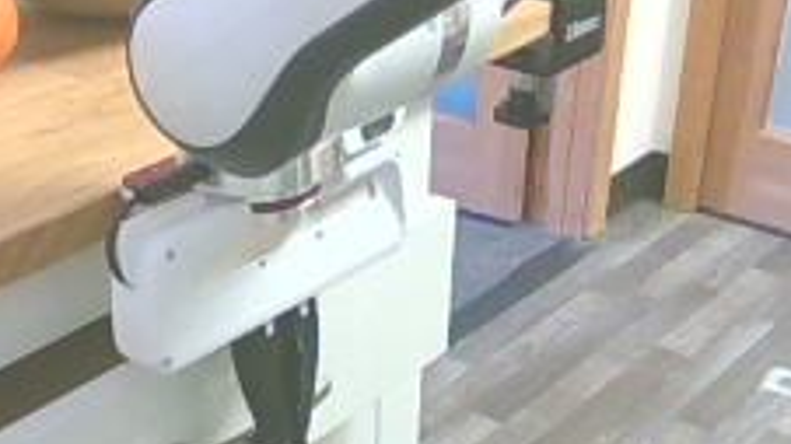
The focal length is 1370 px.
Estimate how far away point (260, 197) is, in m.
0.695
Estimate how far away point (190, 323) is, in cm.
68.8
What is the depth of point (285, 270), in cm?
72.8
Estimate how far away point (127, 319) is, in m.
0.678
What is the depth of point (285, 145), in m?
0.541
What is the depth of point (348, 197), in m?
0.754
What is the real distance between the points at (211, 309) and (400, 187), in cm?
14.6
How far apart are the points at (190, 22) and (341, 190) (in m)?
0.236
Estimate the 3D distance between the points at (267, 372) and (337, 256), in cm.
7.5
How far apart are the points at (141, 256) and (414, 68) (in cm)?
16.7
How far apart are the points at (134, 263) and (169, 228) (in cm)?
2.4
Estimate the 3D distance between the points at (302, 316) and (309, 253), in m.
0.040
